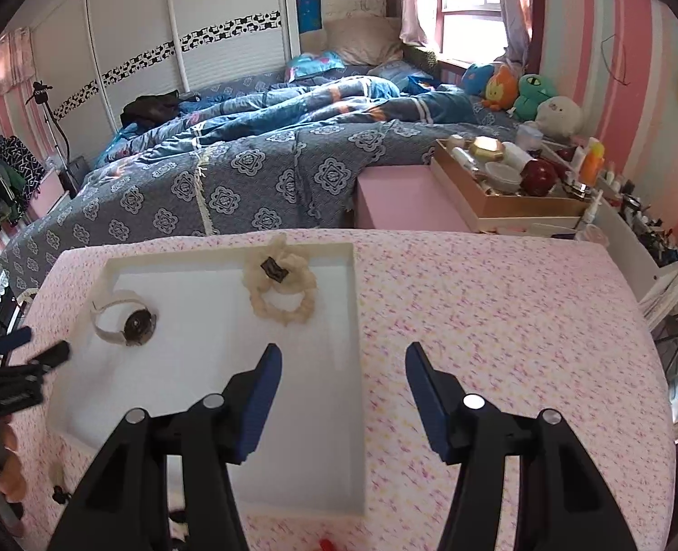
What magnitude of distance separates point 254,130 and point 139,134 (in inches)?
45.66

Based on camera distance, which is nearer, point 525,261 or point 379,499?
point 379,499

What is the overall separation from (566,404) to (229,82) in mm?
2581

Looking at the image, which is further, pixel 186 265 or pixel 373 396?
pixel 186 265

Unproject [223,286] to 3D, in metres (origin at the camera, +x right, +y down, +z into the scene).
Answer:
(-0.125, 0.012, 0.285)

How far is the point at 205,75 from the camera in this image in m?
1.783

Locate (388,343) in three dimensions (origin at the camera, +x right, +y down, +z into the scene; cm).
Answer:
(4.4, 6.0, 23.9)

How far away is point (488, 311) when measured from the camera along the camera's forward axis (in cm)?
25.3

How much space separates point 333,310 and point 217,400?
190 mm

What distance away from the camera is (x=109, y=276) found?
0.285 meters

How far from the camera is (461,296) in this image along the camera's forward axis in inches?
10.48

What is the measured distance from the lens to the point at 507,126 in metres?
0.775

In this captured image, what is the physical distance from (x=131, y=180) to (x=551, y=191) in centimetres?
102.5

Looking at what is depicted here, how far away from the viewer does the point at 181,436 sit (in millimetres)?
58

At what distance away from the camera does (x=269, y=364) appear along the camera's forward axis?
9.9cm

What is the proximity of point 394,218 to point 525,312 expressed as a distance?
11.67 inches

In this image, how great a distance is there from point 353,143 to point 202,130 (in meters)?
0.949

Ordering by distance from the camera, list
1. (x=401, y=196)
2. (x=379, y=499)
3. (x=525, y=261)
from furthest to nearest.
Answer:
(x=401, y=196), (x=525, y=261), (x=379, y=499)

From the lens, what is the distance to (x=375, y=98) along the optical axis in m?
1.084

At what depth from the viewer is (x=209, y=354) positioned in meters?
0.235

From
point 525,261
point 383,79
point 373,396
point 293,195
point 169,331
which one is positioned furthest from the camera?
point 383,79

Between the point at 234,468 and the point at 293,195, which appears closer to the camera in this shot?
the point at 234,468

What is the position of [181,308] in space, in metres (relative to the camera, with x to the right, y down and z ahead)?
(-0.172, 0.035, 0.269)
